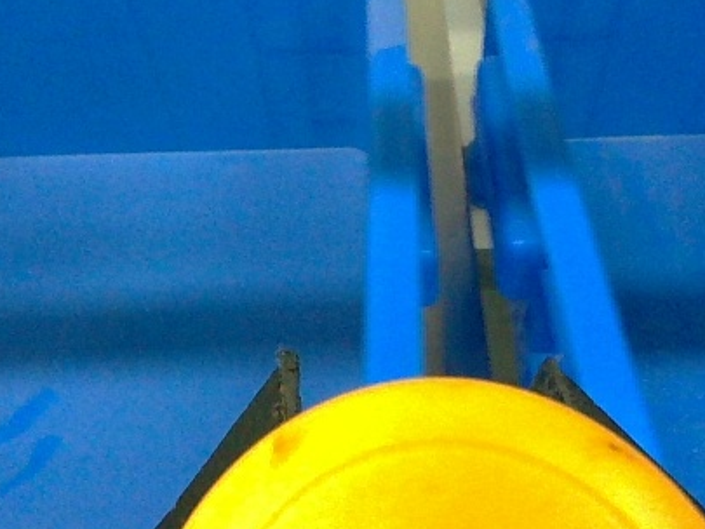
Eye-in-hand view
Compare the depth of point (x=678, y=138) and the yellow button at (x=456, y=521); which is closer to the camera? yellow button at (x=456, y=521)
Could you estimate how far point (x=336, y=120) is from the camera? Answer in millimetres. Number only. 421
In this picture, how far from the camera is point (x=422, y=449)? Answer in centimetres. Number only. 7.4
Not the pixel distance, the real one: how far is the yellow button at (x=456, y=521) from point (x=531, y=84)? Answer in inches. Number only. 8.2
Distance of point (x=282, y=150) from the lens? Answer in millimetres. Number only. 441
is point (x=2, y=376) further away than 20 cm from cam Yes.
